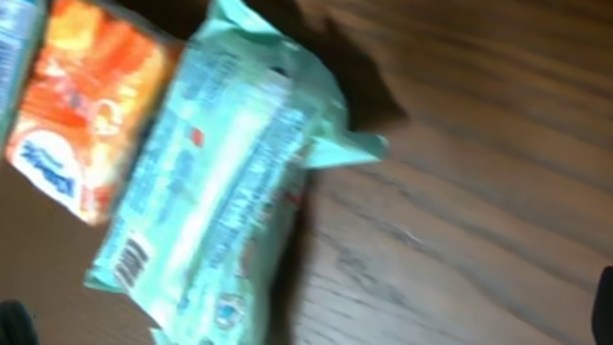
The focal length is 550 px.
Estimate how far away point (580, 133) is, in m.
0.162
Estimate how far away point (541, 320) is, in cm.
16.8
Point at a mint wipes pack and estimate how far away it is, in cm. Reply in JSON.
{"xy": [248, 128], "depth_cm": 16.6}
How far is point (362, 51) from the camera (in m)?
0.185
